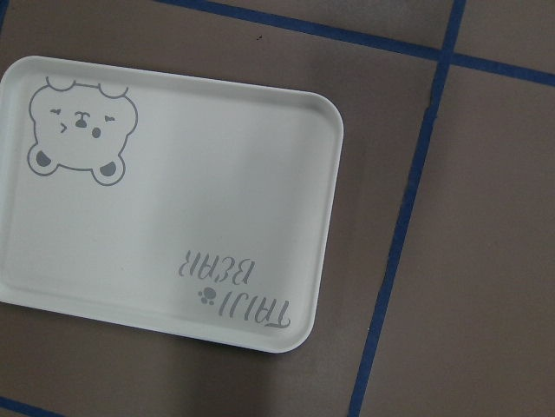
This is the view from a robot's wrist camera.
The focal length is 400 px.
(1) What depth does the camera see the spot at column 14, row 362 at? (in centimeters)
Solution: About 37.3 centimeters.
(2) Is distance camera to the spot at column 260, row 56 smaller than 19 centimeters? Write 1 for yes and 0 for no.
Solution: 0
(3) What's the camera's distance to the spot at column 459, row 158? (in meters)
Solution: About 0.341 meters.
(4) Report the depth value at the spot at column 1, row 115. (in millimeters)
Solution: About 362 millimeters.
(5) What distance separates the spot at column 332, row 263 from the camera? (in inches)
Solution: About 13.8 inches.
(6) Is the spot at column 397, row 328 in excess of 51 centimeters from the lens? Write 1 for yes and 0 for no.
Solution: 0
